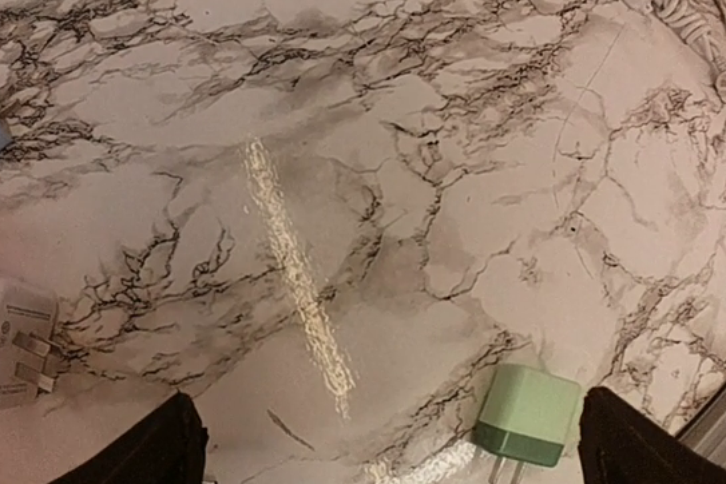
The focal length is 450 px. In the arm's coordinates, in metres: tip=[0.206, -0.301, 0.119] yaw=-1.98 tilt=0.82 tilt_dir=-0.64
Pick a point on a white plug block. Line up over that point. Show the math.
White plug block: at (2, 318)
Going straight down, the gripper lands at: (333, 388)
Gap right in the picture ≈ -0.139 m
Gap up in the picture ≈ 0.016 m
Picture right, in the arm's axes = (cos(yaw), sin(yaw)) = (cos(-1.98), sin(-1.98)) = (-0.398, -0.917)
Picture up, in the arm's axes = (-sin(yaw), cos(yaw)) = (0.917, -0.398)
Move = gap right × picture right + gap up × picture up = -0.139 × (-0.398, -0.917) + 0.016 × (0.917, -0.398) = (0.070, 0.121) m
Target = tip + move = (0.206, -0.301) + (0.070, 0.121) = (0.276, -0.180) m
Distance to move = √(0.070² + 0.121²) = 0.140 m
Lined up to begin with (within 0.02 m)? 0.140 ≥ 0.02, so no
